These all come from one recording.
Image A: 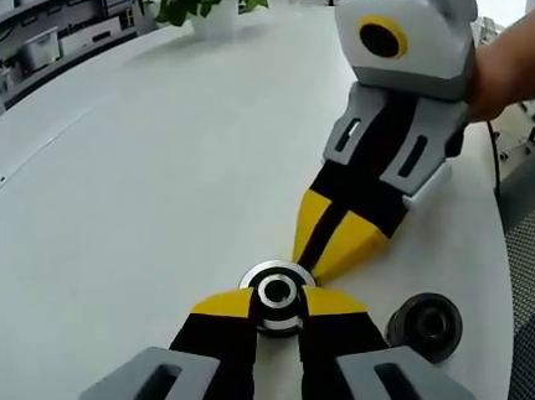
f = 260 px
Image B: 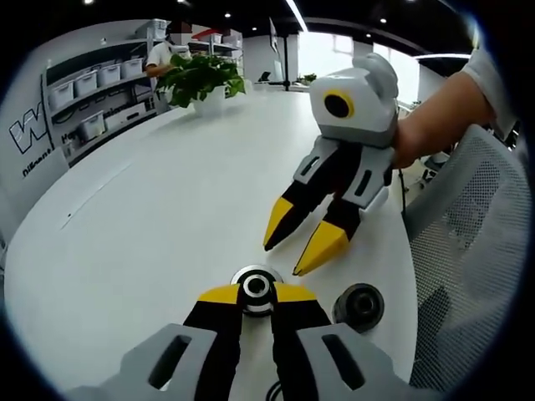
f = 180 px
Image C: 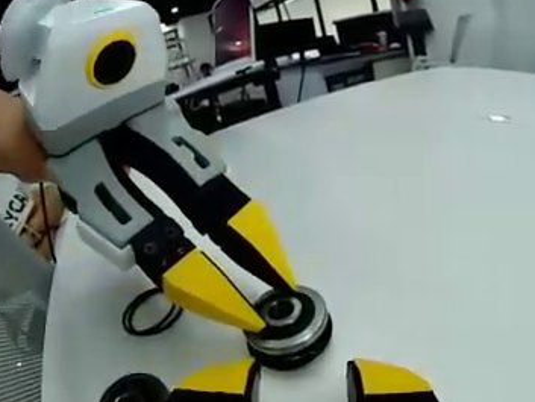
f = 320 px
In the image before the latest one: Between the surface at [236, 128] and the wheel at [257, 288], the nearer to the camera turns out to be the wheel at [257, 288].
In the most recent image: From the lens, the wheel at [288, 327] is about 135 mm away.
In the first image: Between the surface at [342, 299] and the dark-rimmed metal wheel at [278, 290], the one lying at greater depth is the dark-rimmed metal wheel at [278, 290].
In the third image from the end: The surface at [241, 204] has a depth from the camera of 199 mm.
